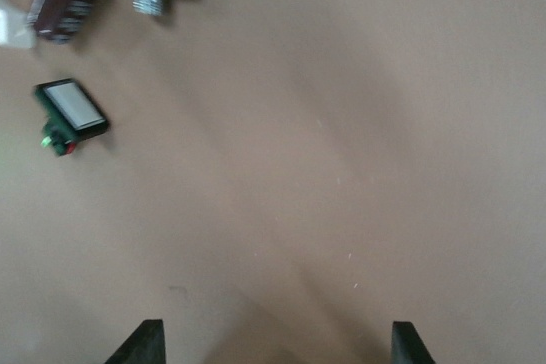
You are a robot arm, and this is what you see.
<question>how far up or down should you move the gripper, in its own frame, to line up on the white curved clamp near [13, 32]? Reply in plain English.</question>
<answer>For the arm to point straight at the white curved clamp near [13, 32], its up/down shift in the gripper frame is 178 millimeters up.</answer>
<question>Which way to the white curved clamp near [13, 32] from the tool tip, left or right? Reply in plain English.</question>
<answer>With the gripper as reference, the white curved clamp near [13, 32] sits to the left.</answer>
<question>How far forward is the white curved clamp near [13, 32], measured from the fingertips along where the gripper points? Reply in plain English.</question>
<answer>Moving straight along its axis, the tool tip reaches the level of the white curved clamp near [13, 32] after 154 millimeters.</answer>
